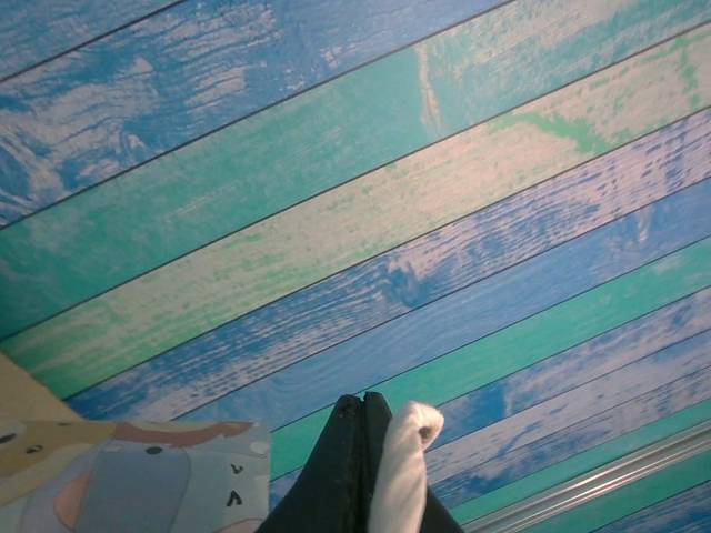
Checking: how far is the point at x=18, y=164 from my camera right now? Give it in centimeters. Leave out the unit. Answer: 35.5
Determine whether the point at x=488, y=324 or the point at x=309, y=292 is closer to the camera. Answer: point at x=309, y=292
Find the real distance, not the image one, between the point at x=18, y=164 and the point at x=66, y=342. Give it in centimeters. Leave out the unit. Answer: 18.7
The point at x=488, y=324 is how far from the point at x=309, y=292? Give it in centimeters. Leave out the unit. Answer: 25.1
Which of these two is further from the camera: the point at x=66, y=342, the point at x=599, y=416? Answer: point at x=599, y=416
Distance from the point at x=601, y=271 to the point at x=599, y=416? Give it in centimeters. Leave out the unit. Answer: 32.0
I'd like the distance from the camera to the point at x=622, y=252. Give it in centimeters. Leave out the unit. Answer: 56.8
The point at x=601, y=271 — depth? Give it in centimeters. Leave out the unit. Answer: 57.7
